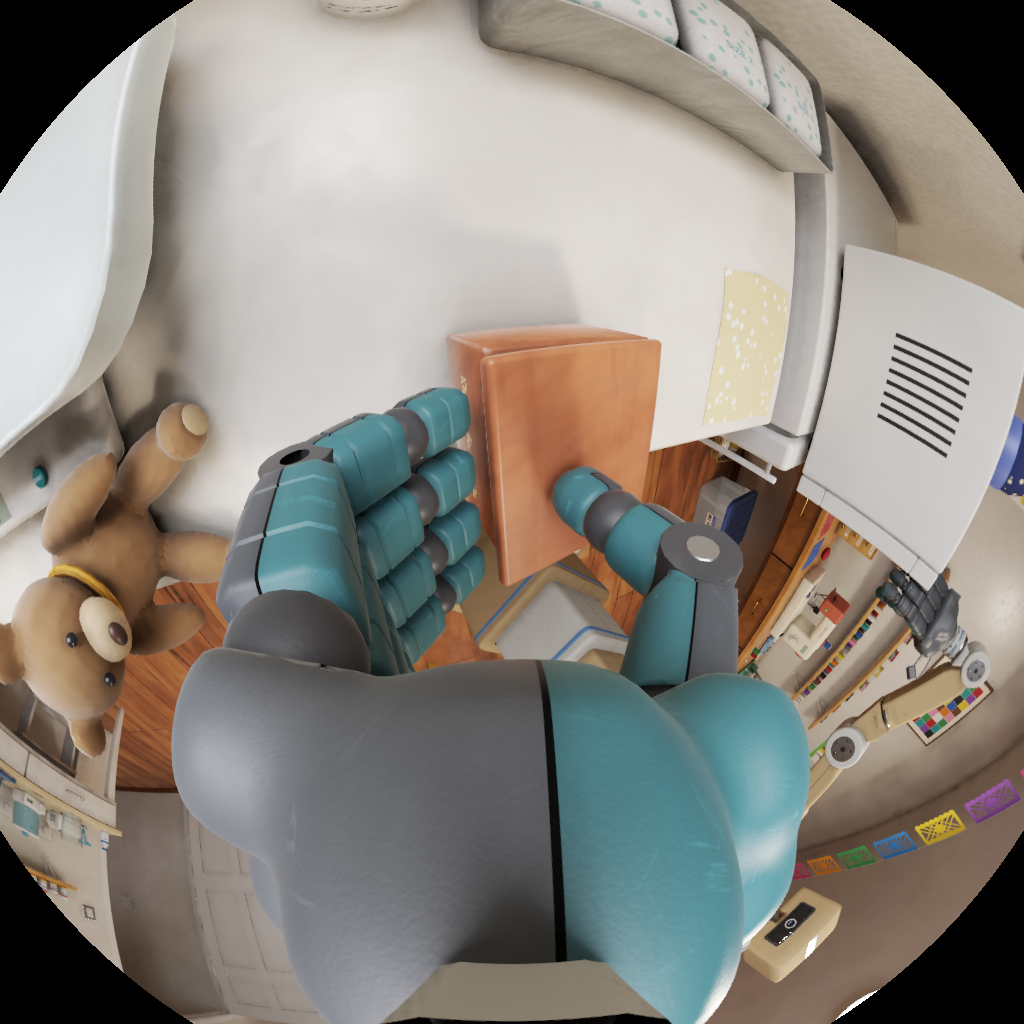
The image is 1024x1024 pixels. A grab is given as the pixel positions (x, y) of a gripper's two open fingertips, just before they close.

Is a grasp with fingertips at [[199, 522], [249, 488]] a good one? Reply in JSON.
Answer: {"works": false, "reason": "misses"}

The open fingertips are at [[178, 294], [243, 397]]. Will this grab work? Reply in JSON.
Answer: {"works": false, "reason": "misses"}

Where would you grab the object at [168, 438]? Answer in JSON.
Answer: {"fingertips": [[173, 374], [215, 468]]}

